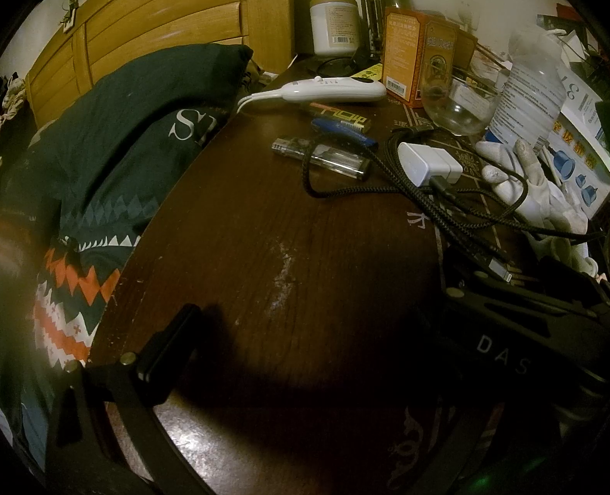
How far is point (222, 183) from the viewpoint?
0.206 metres

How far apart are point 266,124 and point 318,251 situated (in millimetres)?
192

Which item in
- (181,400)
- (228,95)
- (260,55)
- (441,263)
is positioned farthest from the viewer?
(260,55)

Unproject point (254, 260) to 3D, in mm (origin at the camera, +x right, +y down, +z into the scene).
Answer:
(-35, 9, 161)

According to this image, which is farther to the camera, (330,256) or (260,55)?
(260,55)

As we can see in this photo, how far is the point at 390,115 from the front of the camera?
0.871ft

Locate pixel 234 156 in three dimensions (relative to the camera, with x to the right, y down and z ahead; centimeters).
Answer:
(-7.5, -9.7, 22.8)

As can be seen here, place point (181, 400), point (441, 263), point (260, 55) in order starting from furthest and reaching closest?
1. point (260, 55)
2. point (441, 263)
3. point (181, 400)

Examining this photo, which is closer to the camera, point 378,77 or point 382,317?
point 382,317

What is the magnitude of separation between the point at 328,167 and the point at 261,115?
149 millimetres

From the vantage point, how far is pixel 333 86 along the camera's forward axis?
0.259 meters

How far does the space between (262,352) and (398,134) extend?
22.9cm

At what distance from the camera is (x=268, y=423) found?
0.104m

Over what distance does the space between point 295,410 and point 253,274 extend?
0.300 ft

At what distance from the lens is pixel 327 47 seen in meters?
0.378

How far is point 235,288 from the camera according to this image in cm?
15.1

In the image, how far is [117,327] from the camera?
0.439 ft

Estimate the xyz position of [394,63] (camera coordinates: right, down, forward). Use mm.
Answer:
(138, -277, 255)

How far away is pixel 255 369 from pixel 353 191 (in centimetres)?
15.2

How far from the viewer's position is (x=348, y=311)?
14.0 centimetres

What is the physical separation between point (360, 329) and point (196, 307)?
0.315 feet

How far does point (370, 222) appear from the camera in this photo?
6.84 inches

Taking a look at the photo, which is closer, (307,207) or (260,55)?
(307,207)
